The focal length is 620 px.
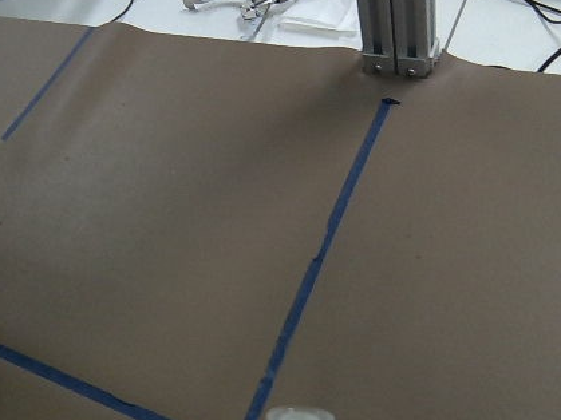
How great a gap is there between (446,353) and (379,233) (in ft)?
0.365

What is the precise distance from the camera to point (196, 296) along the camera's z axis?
1.649 ft

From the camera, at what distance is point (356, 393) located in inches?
16.93

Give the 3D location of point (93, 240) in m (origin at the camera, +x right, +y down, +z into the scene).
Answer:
(-0.173, 0.028, 0.562)

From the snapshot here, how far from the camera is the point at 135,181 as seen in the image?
594mm

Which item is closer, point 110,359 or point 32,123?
point 110,359

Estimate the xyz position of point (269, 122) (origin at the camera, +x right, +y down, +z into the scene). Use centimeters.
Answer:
(-1.1, -8.5, 60.3)

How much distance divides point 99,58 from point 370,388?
504 millimetres

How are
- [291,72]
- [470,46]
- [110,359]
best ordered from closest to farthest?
[110,359] → [291,72] → [470,46]

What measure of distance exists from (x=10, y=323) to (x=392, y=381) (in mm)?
327

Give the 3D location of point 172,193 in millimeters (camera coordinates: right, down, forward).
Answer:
(-102, -16, 574)

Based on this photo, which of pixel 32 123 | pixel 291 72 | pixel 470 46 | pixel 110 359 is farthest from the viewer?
pixel 470 46

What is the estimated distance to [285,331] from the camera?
1.538ft

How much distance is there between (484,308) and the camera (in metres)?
0.449

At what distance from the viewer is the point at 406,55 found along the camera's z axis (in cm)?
57.4

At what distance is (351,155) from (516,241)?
0.157 metres

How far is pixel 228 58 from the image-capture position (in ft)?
2.208

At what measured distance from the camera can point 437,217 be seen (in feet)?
1.643

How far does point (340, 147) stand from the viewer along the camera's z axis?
0.565m

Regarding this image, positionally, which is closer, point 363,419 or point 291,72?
point 363,419

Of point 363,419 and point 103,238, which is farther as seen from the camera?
point 103,238

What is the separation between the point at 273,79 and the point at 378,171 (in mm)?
167

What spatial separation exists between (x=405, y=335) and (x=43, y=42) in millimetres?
591
